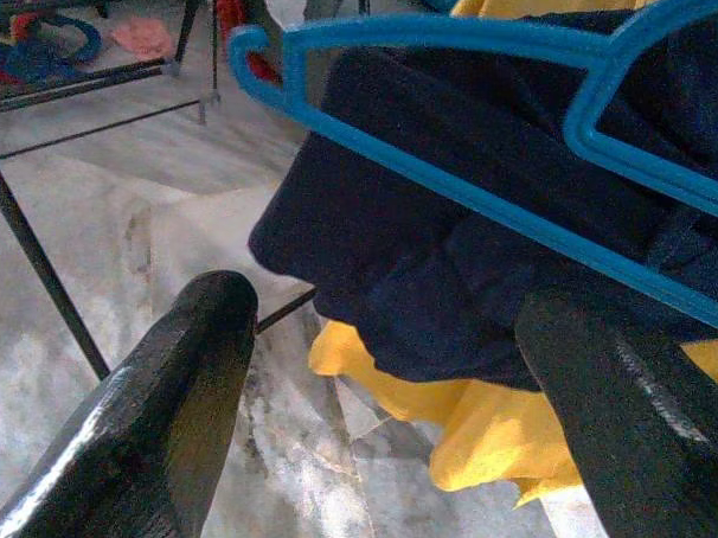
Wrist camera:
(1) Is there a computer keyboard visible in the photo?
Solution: No, there is no computer keyboard visible.
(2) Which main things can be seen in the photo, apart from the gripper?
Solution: The photo shows a blue hanger, navy fabric, yellow fabric, thin dark rods and a pale grey floor.
(3) If I drew a straight line from point (597, 276) to the navy garment @ (454, 275), how long would it be, in meters? Round it.
Solution: 0.08
(4) point (645, 250) or the navy garment @ (454, 275) nearer to camera
Solution: point (645, 250)
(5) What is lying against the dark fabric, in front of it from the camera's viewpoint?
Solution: A blue plastic hanger
(6) distance camera point (581, 128)
(Unit: meters) Round it.
Solution: 0.15
(7) Camera distance of point (597, 276), in meters? Round it.
Solution: 0.20
